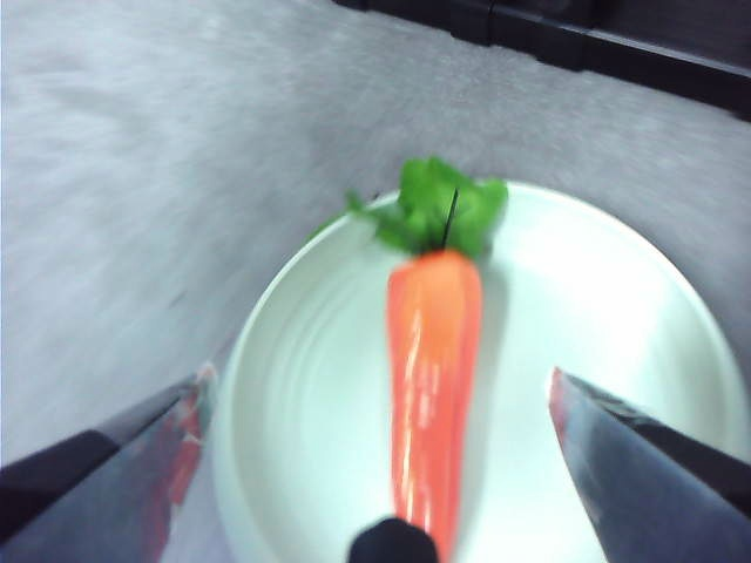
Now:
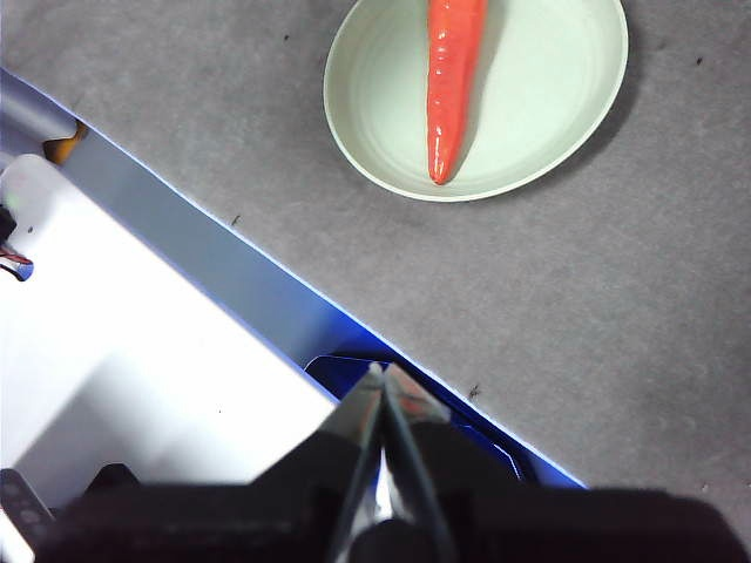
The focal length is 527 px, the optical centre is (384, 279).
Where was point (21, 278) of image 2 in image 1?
out of view
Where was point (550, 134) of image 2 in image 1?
hidden
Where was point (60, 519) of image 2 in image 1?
on the gripper
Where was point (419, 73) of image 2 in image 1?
[377, 389]
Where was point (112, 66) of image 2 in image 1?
out of view
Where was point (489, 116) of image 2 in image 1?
[498, 492]
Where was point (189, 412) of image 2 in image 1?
out of view
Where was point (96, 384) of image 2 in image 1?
out of view
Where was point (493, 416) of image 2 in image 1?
out of view
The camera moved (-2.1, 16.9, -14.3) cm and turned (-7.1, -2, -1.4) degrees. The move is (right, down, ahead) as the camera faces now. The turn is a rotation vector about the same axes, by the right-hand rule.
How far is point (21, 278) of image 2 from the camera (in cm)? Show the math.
Same point in image 1: out of view, so can't triangulate
Estimated depth ≈ 44.4 cm
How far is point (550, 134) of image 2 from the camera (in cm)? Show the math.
Same point in image 1: hidden, so can't triangulate
Estimated depth ≈ 34.0 cm
